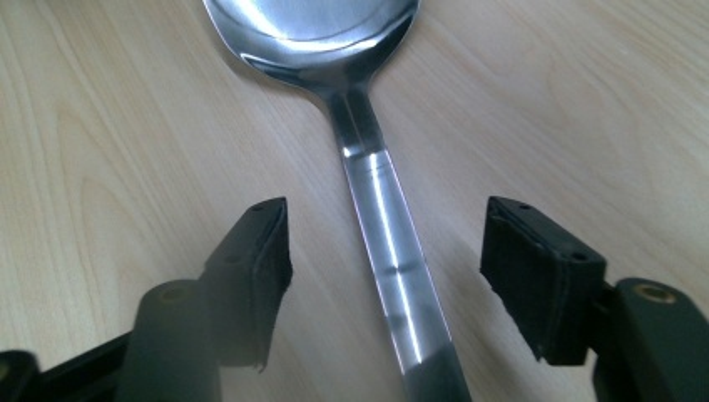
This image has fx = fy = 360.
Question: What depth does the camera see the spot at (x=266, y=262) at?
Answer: 0.075 m.

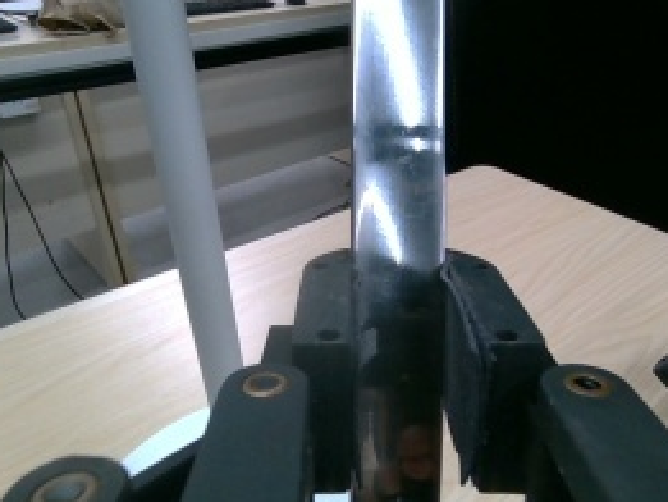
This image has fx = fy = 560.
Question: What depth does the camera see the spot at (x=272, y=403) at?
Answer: 0.066 m.

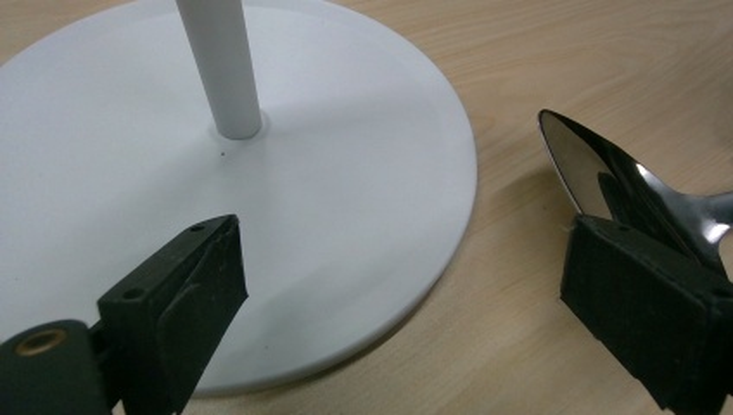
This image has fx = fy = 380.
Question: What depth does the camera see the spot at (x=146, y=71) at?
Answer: 0.172 m.

